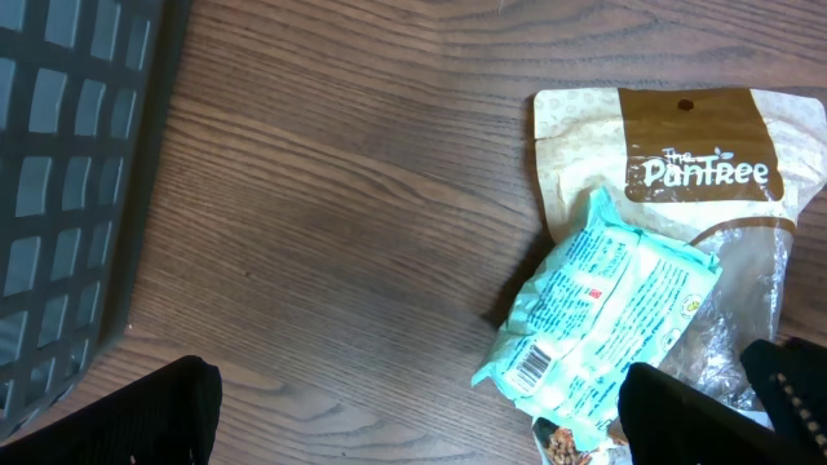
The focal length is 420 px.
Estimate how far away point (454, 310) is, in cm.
26.5
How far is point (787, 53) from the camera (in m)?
0.225
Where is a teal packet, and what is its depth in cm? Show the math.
Location: (610, 299)
Edge pixels: (532, 415), (653, 233)
Span in pixels = sqrt((653 - 532)^2 + (415 - 233)^2) = 219 px
True span ≈ 11.3 cm
Distance from the camera = focal length * true span / span in pixels = 420 * 11.3 / 219 = 21.7 cm
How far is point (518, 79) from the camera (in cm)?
24.2
